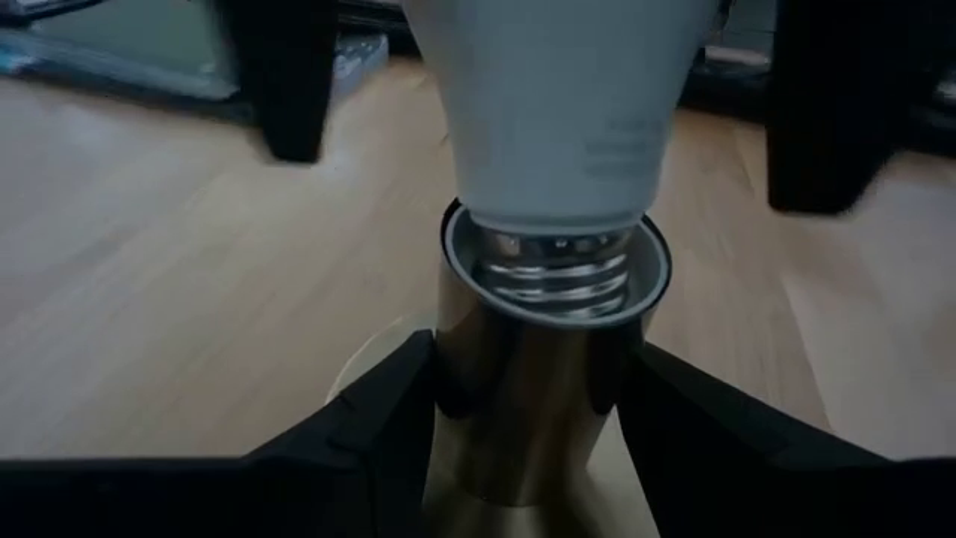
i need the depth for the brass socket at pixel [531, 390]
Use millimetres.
about 87mm
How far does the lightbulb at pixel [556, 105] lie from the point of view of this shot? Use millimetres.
about 64mm
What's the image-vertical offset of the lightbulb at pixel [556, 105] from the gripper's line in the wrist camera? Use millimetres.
54mm up
